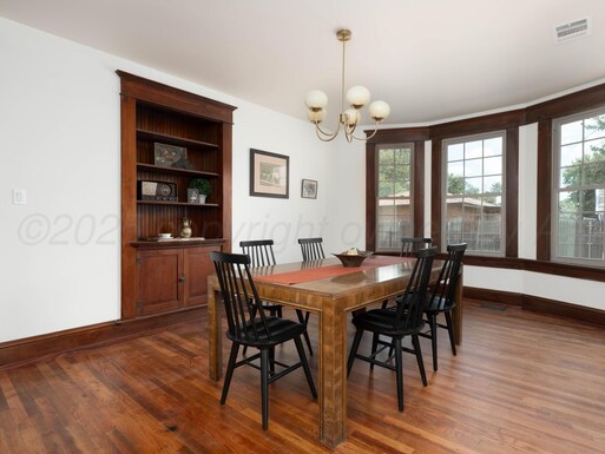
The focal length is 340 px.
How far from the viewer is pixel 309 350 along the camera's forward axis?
2.95m

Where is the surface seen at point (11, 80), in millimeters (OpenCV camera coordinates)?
(-2248, -1131, 2801)

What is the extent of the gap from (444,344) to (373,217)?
2.75 meters

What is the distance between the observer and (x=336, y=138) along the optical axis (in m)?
5.86

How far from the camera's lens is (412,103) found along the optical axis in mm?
4465

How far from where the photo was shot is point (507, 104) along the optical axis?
4469 mm

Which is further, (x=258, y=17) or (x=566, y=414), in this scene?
(x=258, y=17)

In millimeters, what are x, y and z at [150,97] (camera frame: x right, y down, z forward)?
(-1535, -1315, 3599)

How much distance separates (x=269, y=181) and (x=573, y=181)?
381 centimetres

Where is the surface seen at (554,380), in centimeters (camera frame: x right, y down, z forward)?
(182, 111, 238)

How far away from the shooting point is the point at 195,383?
2458 mm

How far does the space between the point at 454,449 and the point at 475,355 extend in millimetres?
1382

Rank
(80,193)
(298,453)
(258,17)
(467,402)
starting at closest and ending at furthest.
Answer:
(298,453)
(467,402)
(258,17)
(80,193)

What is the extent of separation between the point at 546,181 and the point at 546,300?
149cm

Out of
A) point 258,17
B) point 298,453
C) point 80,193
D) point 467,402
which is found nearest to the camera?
point 298,453

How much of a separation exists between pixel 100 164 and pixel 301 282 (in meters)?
2.39

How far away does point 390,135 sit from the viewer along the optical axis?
5.48 metres

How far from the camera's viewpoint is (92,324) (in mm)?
3233

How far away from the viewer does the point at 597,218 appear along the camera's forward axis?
12.3 feet

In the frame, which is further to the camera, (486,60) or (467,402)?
(486,60)

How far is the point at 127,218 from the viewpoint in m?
3.45

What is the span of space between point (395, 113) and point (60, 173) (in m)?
4.06

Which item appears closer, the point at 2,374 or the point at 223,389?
the point at 223,389
